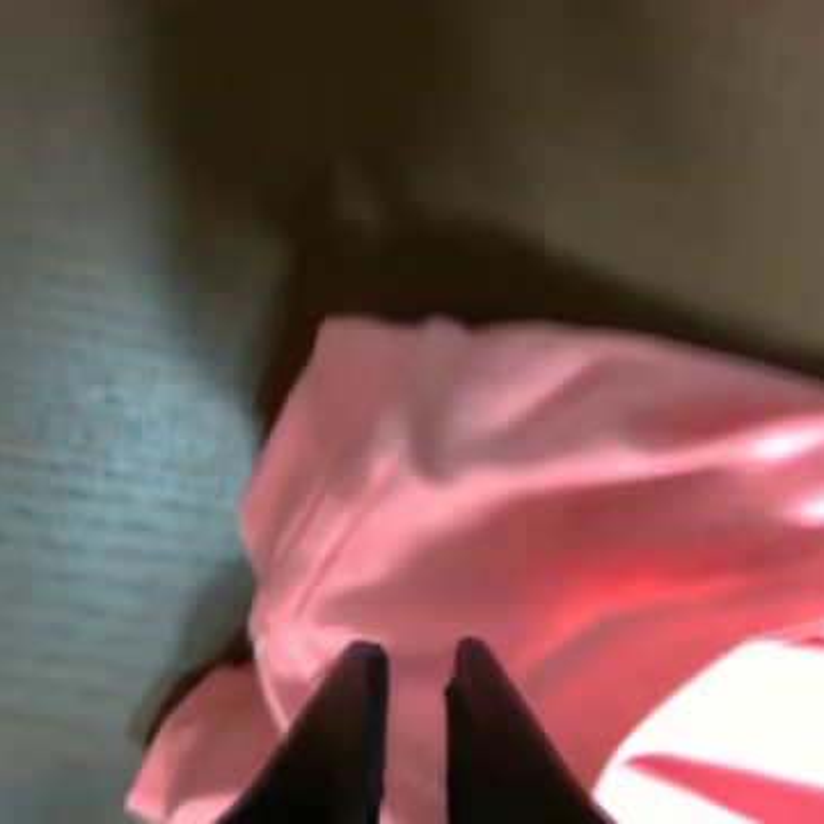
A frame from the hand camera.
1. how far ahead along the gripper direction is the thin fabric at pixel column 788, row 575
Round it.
5 centimeters
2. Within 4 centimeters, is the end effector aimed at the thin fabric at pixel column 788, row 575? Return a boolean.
False
